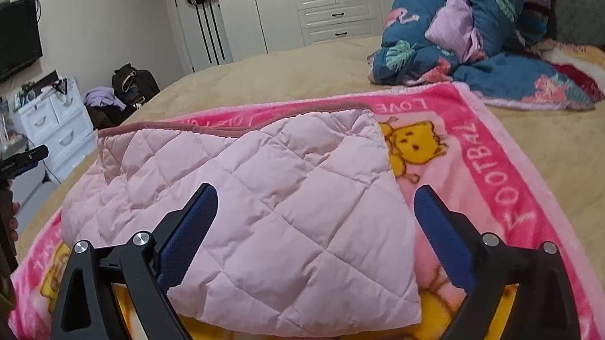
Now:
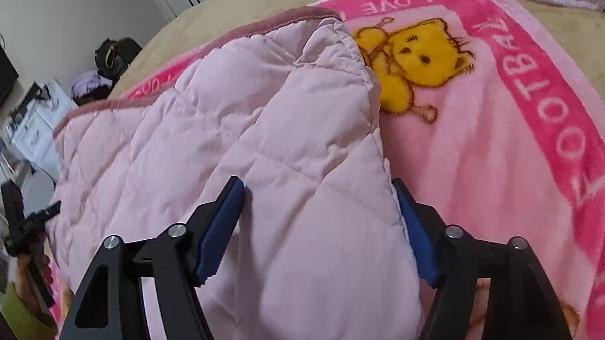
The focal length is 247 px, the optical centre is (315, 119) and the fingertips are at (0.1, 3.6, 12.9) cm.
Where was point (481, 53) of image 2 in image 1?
[453, 145]
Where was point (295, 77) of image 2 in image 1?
[350, 139]
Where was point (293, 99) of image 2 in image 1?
[354, 151]
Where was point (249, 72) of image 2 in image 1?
[324, 133]
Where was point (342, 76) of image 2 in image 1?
[375, 142]
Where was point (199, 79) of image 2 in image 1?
[290, 130]
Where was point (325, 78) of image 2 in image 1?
[367, 142]
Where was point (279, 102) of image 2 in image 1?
[342, 151]
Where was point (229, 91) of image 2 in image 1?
[312, 141]
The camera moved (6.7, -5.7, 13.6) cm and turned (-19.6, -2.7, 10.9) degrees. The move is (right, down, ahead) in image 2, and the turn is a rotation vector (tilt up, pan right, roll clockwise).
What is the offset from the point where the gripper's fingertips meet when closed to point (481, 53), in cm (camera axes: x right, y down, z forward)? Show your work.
Same point in image 1: (453, 145)
Lens distortion: too large to triangulate
Estimated depth ≈ 22.0 cm
Right of the camera ≈ 18.3 cm
Down from the camera ≈ -7.2 cm
Offset = (right, down, depth) - fingertips = (18.3, -7.2, 22.0) - (0.1, 3.6, 12.9) = (18.2, -10.8, 9.1) cm
Between the fingers? no
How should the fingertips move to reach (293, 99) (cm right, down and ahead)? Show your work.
Same point in image 1: (354, 151)
Lens distortion: small
Without the rotation = (354, 151) rotated by (19.6, 2.7, -10.9) degrees = (364, 56)
Parallax in x = 364 - 293 = 71 px
Pixels from centre = 364 - 315 = 49 px
Depth = (focal length · move right - pixels from centre · move ahead) / parallax = (247 · 6.7 - 49 · 13.6) / 71 = (1654.9 - 666.4) / 71 = 988.5 / 71 = 13.9 cm
Right of the camera = (x - centre x) · depth / focal length = (293 - 315) · 13.9 / 247 = -1.2 cm
Down from the camera = (y - centre y) · depth / focal length = (99 - 119) · 13.9 / 247 = -1.1 cm
Offset = (right, down, depth) - fingertips = (-1.2, -1.1, 13.9) - (0.1, 3.6, 12.9) = (-1.3, -4.7, 1.0) cm
Between the fingers? no
